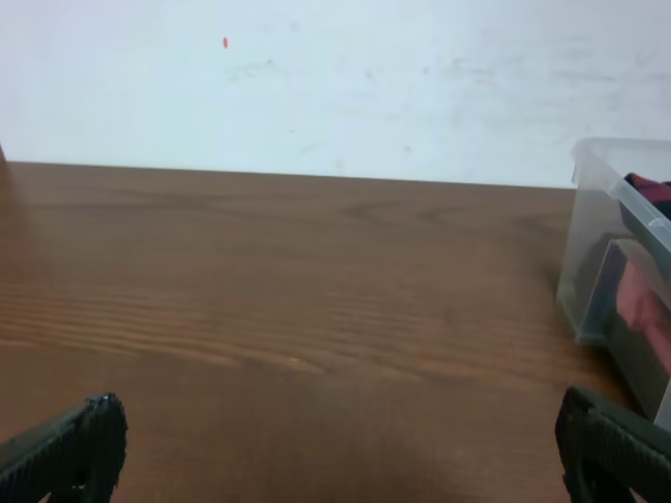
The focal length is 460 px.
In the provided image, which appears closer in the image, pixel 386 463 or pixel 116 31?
pixel 386 463

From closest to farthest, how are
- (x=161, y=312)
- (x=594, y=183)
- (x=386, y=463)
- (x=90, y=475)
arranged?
(x=90, y=475)
(x=386, y=463)
(x=594, y=183)
(x=161, y=312)

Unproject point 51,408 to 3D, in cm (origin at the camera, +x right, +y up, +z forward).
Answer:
(-18.9, -10.4, 29.6)

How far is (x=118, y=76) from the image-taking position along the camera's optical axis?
589 millimetres

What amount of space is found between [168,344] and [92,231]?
0.223m

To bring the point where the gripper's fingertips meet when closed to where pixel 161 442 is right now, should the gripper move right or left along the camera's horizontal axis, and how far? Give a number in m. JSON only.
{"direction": "left", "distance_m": 0.106}

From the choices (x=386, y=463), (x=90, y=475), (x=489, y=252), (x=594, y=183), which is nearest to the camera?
(x=90, y=475)

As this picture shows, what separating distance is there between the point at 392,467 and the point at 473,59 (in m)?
0.457

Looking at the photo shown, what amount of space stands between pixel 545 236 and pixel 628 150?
15.0 centimetres

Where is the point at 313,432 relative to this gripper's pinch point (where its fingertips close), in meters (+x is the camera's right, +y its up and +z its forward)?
(-0.012, -0.080, 0.190)

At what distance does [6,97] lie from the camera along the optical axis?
2.033ft

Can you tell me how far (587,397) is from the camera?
8.6 centimetres

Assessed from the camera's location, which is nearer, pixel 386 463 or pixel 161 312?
pixel 386 463

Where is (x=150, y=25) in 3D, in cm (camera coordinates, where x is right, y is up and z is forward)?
(-22.8, 27.7, 55.1)

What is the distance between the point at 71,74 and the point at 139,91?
9.3 cm

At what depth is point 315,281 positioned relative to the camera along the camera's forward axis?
423 mm

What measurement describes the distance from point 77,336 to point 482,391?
31.1cm

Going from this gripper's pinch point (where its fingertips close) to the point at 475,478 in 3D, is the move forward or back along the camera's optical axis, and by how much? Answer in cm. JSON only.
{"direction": "forward", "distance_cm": 16.6}

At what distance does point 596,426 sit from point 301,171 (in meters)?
0.576

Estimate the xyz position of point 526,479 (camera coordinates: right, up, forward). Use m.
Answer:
(0.110, -0.132, 0.261)

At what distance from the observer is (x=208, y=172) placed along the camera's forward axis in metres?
0.637

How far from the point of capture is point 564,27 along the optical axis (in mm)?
501

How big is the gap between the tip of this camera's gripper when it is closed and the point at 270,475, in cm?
19.4

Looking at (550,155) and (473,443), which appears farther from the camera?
(550,155)

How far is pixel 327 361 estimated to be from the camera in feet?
1.109

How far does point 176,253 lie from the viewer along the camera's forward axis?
0.460 metres

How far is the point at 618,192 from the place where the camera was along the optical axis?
0.280m
